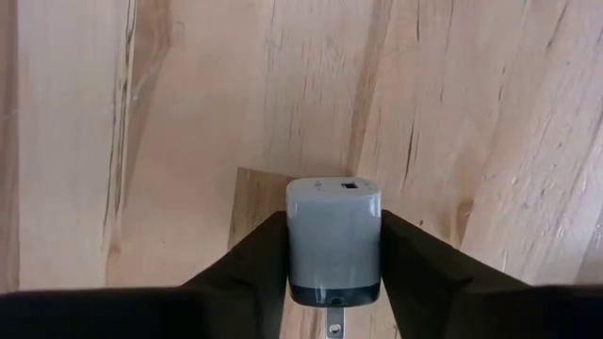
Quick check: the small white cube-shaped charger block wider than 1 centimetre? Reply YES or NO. YES
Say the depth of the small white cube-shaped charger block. As far as I can tell, the small white cube-shaped charger block is 8.8 centimetres from the camera.
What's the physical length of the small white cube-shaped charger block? The overall length of the small white cube-shaped charger block works out to 4.1 centimetres.
